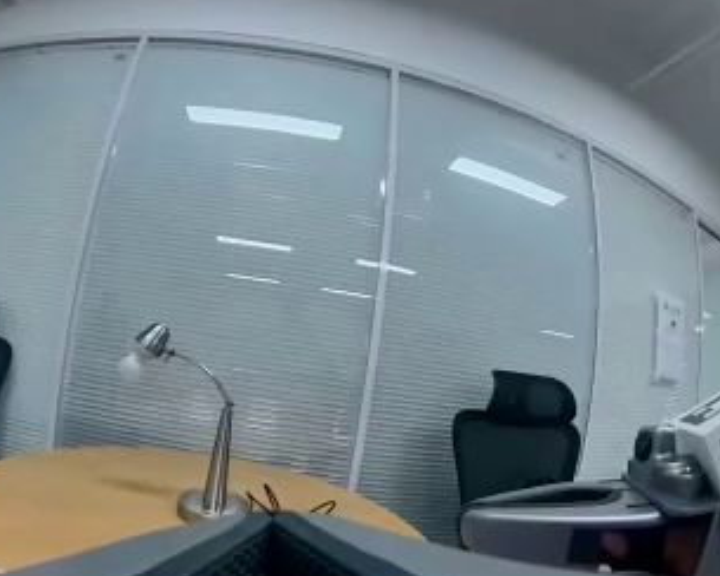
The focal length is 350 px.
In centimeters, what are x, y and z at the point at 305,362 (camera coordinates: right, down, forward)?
(-18.0, 25.2, 118.2)

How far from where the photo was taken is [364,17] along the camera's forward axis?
1.559 m

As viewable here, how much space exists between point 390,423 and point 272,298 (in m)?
0.612

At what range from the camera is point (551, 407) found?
1.165 meters

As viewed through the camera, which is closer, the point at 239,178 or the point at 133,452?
the point at 133,452

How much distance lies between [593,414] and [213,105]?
209.9cm

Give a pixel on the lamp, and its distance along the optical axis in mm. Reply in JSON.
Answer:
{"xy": [220, 468], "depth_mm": 598}

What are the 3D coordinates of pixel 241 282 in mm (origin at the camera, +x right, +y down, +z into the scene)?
(-398, -26, 1169)

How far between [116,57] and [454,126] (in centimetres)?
148.7

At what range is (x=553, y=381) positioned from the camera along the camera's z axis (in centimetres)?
120.9

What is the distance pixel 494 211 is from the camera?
1.528 metres

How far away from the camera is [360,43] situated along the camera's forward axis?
1515 millimetres

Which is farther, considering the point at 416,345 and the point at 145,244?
the point at 416,345

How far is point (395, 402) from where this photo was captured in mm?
1247

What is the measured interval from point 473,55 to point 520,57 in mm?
325

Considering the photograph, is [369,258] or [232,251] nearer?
[232,251]

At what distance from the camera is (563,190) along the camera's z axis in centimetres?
168.7

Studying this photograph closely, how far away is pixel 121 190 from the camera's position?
3.619 ft
